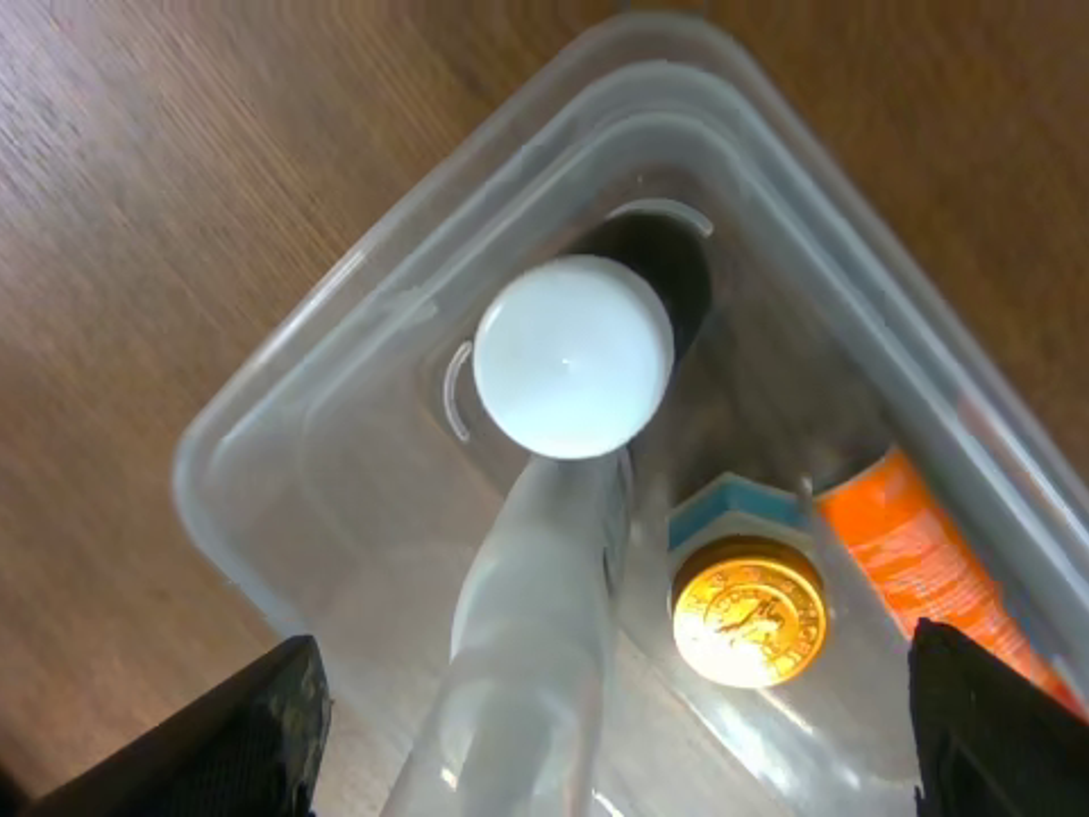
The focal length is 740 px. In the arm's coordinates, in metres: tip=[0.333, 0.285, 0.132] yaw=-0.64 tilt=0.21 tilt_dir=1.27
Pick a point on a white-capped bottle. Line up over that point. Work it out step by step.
White-capped bottle: at (575, 359)
Going straight down, the gripper lands at: (622, 415)
Gap right in the picture ≈ -0.006 m
Gap up in the picture ≈ 0.033 m
Picture right, in the arm's axes = (cos(yaw), sin(yaw)) = (cos(-0.64), sin(-0.64)) = (0.802, -0.597)
Picture up, in the arm's axes = (-sin(yaw), cos(yaw)) = (0.597, 0.802)
Move = gap right × picture right + gap up × picture up = -0.006 × (0.802, -0.597) + 0.033 × (0.597, 0.802) = (0.015, 0.030) m
New position = tip + move = (0.333, 0.285) + (0.015, 0.030) = (0.348, 0.315) m
Length of the move = √(0.015² + 0.030²) = 0.034 m
Lined up before the move (within 0.02 m)? 0.034 ≥ 0.02, so no
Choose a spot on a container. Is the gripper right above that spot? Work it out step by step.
Container: at (332, 341)
Going straight down, the gripper lands at: (622, 415)
Gap right in the picture ≈ -0.091 m
Gap up in the picture ≈ 0.022 m
Picture right, in the arm's axes = (cos(yaw), sin(yaw)) = (cos(-0.64), sin(-0.64)) = (0.802, -0.597)
Picture up, in the arm's axes = (-sin(yaw), cos(yaw)) = (0.597, 0.802)
Move = gap right × picture right + gap up × picture up = -0.091 × (0.802, -0.597) + 0.022 × (0.597, 0.802) = (-0.060, 0.072) m
New position = tip + move = (0.333, 0.285) + (-0.060, 0.072) = (0.273, 0.357) m
Length of the move = √((-0.060)² + 0.072²) = 0.094 m
Lined up (within 0.02 m)? 0.094 ≥ 0.02, so no
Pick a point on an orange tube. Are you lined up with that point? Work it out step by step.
Orange tube: at (929, 545)
Going straight down, the gripper lands at: (622, 415)
Gap right in the picture ≈ 0.088 m
Gap up in the picture ≈ -0.030 m
Picture right, in the arm's axes = (cos(yaw), sin(yaw)) = (cos(-0.64), sin(-0.64)) = (0.802, -0.597)
Picture up, in the arm's axes = (-sin(yaw), cos(yaw)) = (0.597, 0.802)
Move = gap right × picture right + gap up × picture up = 0.088 × (0.802, -0.597) + (-0.030) × (0.597, 0.802) = (0.053, -0.077) m
New position = tip + move = (0.333, 0.285) + (0.053, -0.077) = (0.386, 0.208) m
Length of the move = √(0.053² + (-0.077)²) = 0.093 m
Lined up (within 0.02 m)? 0.093 ≥ 0.02, so no
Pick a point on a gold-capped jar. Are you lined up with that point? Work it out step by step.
Gold-capped jar: at (749, 613)
Going straight down, the gripper lands at: (622, 415)
Gap right in the picture ≈ 0.034 m
Gap up in the picture ≈ -0.038 m
Picture right, in the arm's axes = (cos(yaw), sin(yaw)) = (cos(-0.64), sin(-0.64)) = (0.802, -0.597)
Picture up, in the arm's axes = (-sin(yaw), cos(yaw)) = (0.597, 0.802)
Move = gap right × picture right + gap up × picture up = 0.034 × (0.802, -0.597) + (-0.038) × (0.597, 0.802) = (0.005, -0.051) m
New position = tip + move = (0.333, 0.285) + (0.005, -0.051) = (0.338, 0.234) m
Length of the move = √(0.005² + (-0.051)²) = 0.051 m
Lined up (within 0.02 m)? 0.051 ≥ 0.02, so no
